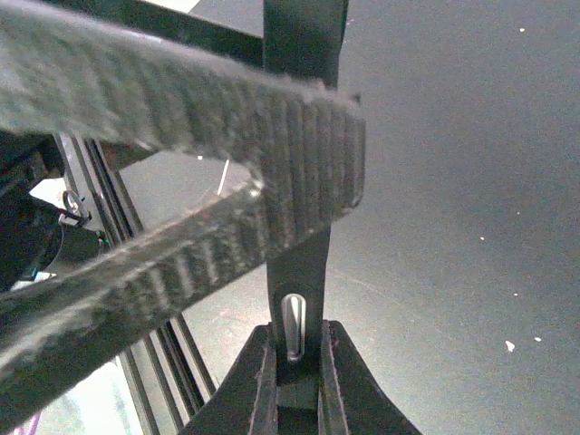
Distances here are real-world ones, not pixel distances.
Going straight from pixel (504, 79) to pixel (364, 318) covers 24 cm.
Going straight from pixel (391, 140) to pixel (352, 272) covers 13 cm.
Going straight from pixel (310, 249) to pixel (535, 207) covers 27 cm.
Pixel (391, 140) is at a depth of 33 cm.
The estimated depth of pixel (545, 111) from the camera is 28 cm.
